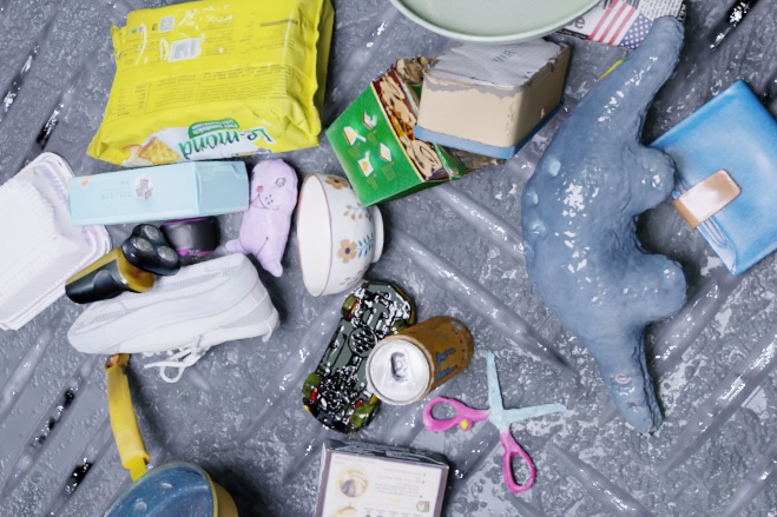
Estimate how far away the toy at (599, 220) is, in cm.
90.3
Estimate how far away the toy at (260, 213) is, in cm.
104.8
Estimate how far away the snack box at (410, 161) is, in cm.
96.3
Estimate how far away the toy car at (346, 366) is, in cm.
101.6
